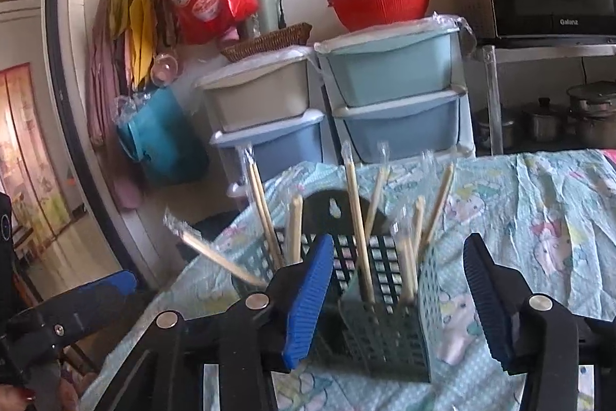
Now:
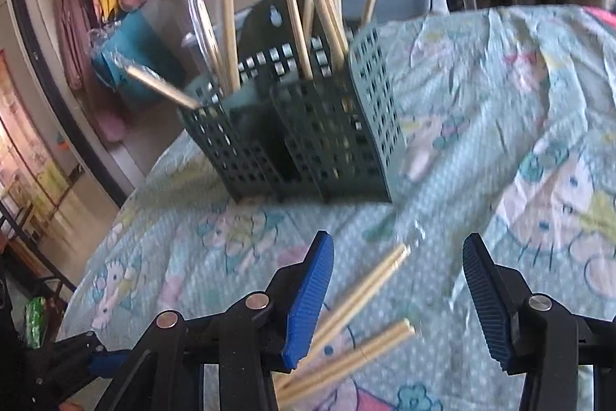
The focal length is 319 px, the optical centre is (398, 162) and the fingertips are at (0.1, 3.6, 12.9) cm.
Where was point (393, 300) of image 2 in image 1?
out of view
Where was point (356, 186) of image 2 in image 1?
[401, 367]
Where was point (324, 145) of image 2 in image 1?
[376, 335]
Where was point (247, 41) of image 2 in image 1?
[305, 226]
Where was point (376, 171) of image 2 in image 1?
[422, 364]
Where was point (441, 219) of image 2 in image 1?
[473, 401]
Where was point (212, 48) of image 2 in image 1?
[267, 222]
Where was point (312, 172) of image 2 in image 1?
[362, 355]
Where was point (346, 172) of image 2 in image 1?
[394, 359]
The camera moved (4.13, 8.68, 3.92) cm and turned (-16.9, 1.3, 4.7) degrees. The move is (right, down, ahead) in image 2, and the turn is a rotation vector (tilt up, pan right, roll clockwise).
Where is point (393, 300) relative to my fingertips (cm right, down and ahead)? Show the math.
In image 1: out of view, so can't triangulate
Estimated depth ≈ 17.7 cm
Right of the camera ≈ -0.3 cm
Down from the camera ≈ 8.2 cm
Offset = (right, down, depth) - fingertips = (-0.3, 8.2, 17.7) - (0.1, 3.6, 12.9) = (-0.4, 4.6, 4.8) cm
Would the fingertips close on that exact spot? no
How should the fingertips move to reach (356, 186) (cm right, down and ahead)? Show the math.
In image 1: (401, 367)
Lens distortion: too large to triangulate
Estimated depth ≈ 24.3 cm
Right of the camera = (x - centre x) · depth / focal length = (356 - 398) · 24.3 / 319 = -3.2 cm
Down from the camera = (y - centre y) · depth / focal length = (186 - 162) · 24.3 / 319 = 1.8 cm
Offset = (right, down, depth) - fingertips = (-3.2, 1.8, 24.3) - (0.1, 3.6, 12.9) = (-3.3, -1.8, 11.4) cm
Would the fingertips close on that exact spot? no
